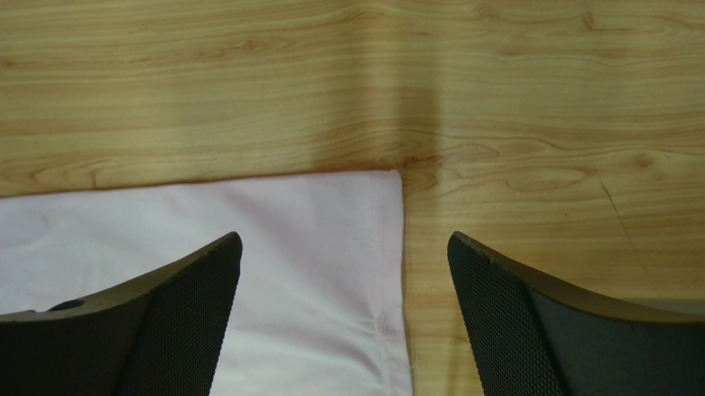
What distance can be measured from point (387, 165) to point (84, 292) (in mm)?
232

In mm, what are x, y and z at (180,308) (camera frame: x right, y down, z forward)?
(-46, 31, 97)

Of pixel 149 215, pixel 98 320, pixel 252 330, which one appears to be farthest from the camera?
pixel 252 330

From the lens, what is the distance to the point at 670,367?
51 millimetres

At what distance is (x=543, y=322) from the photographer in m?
0.079

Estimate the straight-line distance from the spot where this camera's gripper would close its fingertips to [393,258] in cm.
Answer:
8.4

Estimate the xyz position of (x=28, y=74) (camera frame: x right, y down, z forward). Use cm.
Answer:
(-18.8, -7.2, 20.7)

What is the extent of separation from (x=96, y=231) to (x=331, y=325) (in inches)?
6.71

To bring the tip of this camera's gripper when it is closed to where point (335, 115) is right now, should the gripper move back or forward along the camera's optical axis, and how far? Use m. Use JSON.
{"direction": "forward", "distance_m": 0.052}

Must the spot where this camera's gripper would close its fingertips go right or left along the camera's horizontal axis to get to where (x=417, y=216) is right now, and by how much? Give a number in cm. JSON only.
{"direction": "right", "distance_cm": 4.3}

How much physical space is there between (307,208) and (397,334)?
10.7 cm

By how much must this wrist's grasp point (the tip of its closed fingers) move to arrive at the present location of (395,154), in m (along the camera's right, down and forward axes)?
(0.028, -0.042, 0.056)

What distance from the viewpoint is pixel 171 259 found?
237 mm

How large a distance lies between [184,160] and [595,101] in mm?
237

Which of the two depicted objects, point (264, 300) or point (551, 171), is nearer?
point (551, 171)

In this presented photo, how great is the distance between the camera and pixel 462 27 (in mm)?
183

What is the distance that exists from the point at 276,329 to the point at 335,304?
4.7 cm

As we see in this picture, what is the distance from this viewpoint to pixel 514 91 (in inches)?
7.50

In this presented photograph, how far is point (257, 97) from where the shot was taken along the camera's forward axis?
20.2cm

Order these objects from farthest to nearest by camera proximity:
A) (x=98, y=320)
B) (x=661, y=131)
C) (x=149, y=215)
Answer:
1. (x=149, y=215)
2. (x=661, y=131)
3. (x=98, y=320)

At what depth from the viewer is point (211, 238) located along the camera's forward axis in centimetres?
23.0

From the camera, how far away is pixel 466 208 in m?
0.212

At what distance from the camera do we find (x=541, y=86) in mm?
189

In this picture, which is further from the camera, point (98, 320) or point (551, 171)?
point (551, 171)

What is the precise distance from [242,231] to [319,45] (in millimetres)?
122

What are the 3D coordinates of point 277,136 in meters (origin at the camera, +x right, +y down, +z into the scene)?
(-0.041, -0.036, 0.207)

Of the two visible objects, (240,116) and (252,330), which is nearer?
(240,116)
